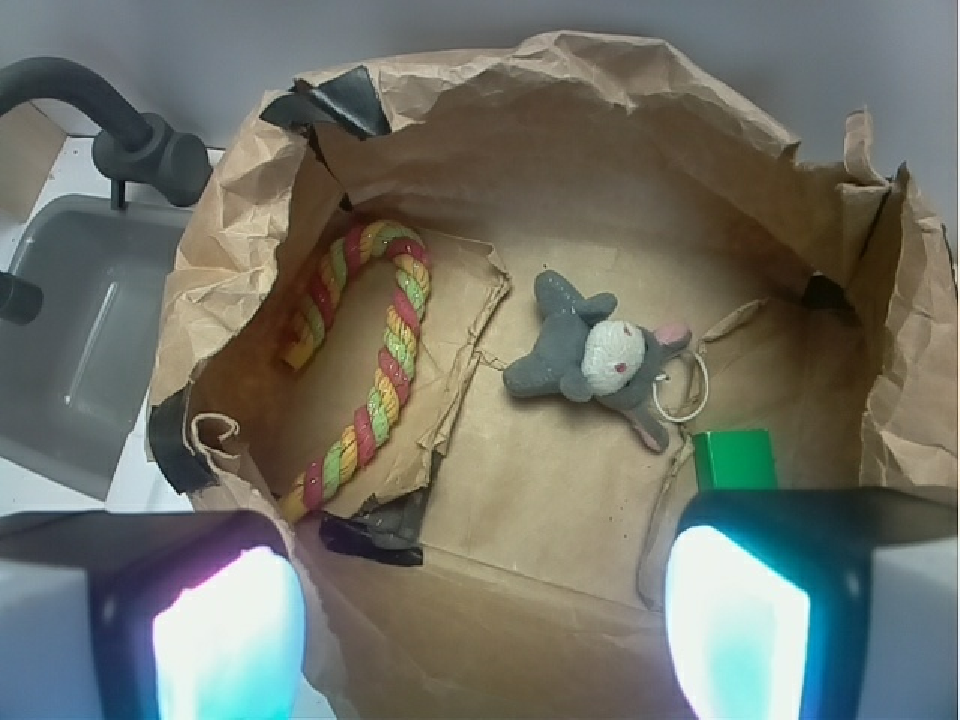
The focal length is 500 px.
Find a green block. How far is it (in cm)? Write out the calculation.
Pixel: (731, 458)
Opposite edges: (695, 461), (773, 459)
Apparent size = √((773 - 695)² + (461 - 459)²) = 78 px
Actual size ≈ 3.2 cm
Depth = focal length × actual size / apparent size = 500 × 3.2 / 78 = 20.5 cm
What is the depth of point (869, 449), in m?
0.13
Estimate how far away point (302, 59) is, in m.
0.24
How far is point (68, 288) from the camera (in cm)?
38.0
